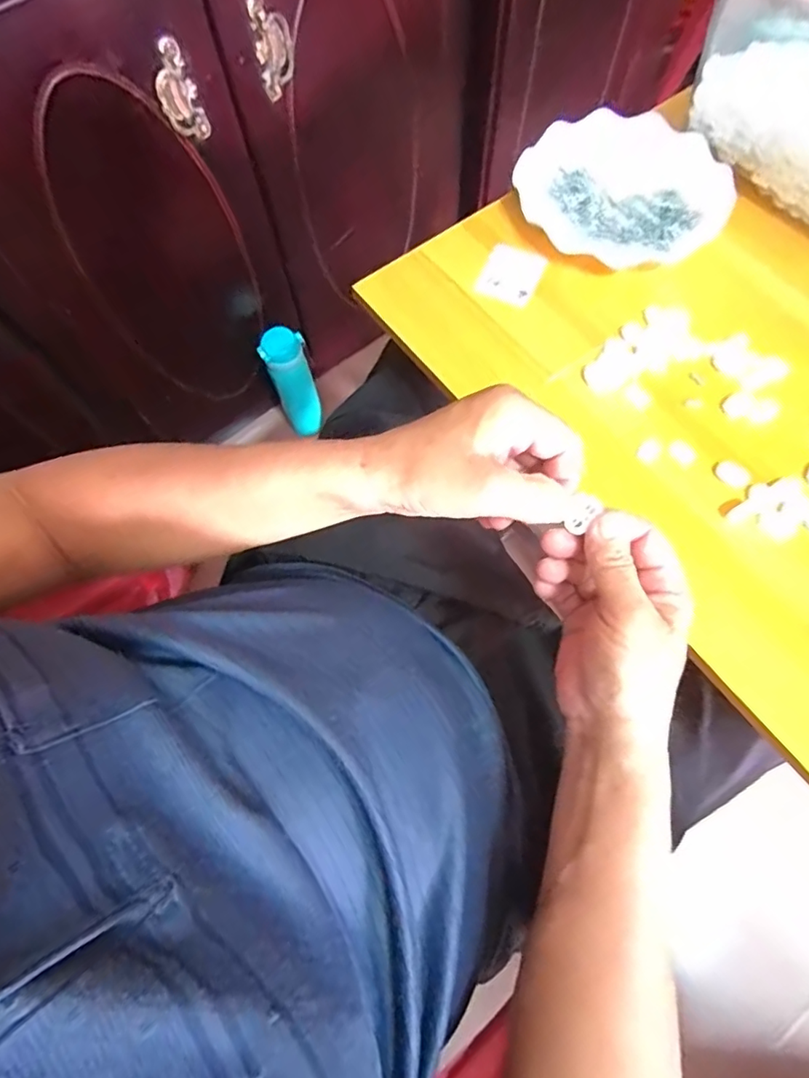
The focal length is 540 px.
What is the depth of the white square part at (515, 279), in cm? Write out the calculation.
Edges: (522, 249), (499, 302)
Physical span ≈ 5.1 cm
Apparent span = sqrt((522 - 499)^2 + (302 - 249)^2) = 58 px
Depth = focal length * physical span / apparent span = 540 * 5.1 / 58 = 47.5 cm
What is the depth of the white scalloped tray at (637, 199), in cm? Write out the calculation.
Edges: (515, 189), (736, 190)
Physical span ≈ 20.4 cm
Apparent span = sqrt((736 - 515)^2 + (190 - 189)^2) = 221 px
Depth = focal length * physical span / apparent span = 540 * 20.4 / 221 = 49.8 cm
